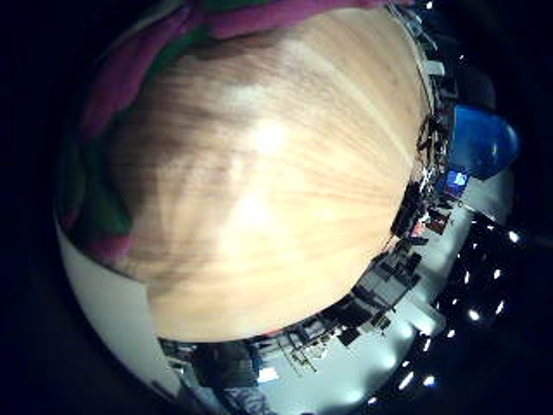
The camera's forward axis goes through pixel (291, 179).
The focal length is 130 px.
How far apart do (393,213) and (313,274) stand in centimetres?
18.0

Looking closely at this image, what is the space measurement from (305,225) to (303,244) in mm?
18

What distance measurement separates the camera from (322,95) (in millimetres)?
60

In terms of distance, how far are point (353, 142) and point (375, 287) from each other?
4480 mm

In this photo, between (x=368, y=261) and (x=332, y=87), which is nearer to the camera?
(x=332, y=87)

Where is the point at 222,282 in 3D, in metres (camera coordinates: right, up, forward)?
(-0.045, -0.066, 0.070)

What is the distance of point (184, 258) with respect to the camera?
0.174ft

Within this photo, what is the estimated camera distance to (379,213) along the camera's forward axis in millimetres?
148

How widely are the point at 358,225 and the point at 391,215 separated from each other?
119 mm

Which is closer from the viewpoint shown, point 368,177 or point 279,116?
point 279,116

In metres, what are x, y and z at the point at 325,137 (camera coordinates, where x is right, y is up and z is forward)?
(0.022, 0.029, 0.070)

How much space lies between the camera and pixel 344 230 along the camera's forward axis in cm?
11.4

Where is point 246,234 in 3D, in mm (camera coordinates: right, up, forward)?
(-23, -26, 67)

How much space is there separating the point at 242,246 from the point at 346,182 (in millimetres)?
82

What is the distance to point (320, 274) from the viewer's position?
125 millimetres

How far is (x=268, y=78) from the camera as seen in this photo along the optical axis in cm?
4.6

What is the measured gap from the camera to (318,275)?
12.5 centimetres

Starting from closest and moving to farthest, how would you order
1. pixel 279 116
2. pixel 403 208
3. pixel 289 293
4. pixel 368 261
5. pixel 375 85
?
pixel 279 116 < pixel 375 85 < pixel 289 293 < pixel 368 261 < pixel 403 208

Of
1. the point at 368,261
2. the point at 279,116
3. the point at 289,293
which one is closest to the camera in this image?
the point at 279,116

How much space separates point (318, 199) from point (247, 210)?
4.5 cm

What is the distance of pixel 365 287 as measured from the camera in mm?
2743

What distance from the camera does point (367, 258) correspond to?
0.20m

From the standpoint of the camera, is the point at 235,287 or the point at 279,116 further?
the point at 235,287
